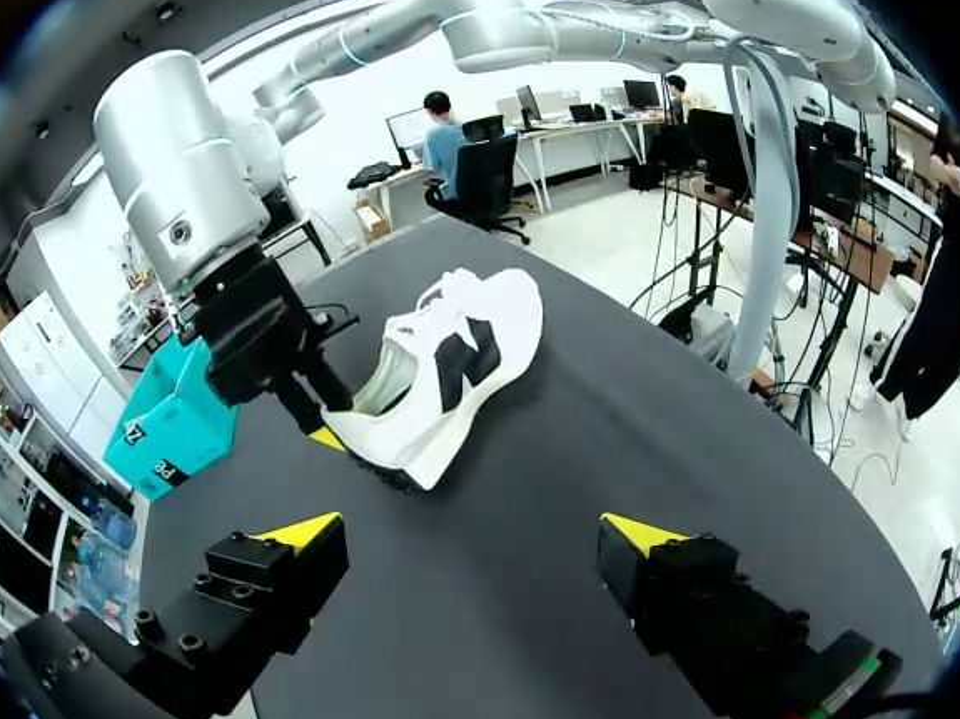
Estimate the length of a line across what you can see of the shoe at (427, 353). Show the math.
Actual span ≈ 12.5 cm
Endpoints: (388, 322), (486, 400)
Span in the image = √((486 - 388)² + (400 - 322)²) = 125 px
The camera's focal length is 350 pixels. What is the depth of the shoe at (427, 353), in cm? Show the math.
Distance = focal length · actual span / span in the image = 350 · 12.5 / 125 = 35.0 cm
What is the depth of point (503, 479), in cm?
35.6
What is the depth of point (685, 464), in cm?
30.2
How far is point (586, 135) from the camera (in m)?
3.19
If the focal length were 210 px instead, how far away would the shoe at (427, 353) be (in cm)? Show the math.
Distance = focal length · actual span / span in the image = 210 · 12.5 / 125 = 21.0 cm
